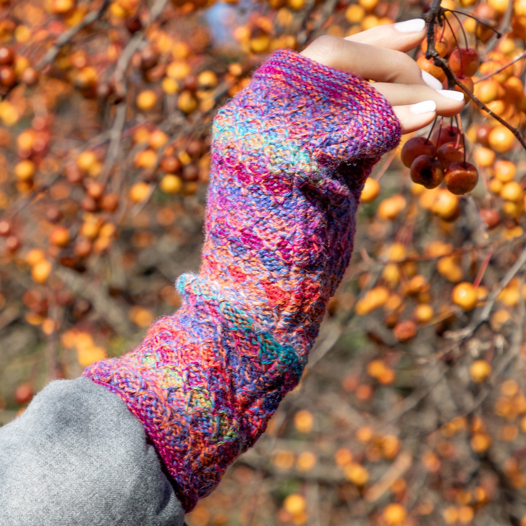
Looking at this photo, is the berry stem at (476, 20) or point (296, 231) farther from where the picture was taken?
berry stem at (476, 20)
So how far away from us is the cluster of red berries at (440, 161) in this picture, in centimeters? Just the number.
40.1
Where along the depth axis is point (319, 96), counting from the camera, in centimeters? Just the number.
33.1
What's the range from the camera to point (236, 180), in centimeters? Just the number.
33.8
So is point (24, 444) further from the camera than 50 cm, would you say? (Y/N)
N
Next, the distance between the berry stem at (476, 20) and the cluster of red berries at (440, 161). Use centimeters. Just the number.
7.1
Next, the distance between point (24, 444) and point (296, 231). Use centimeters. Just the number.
13.1
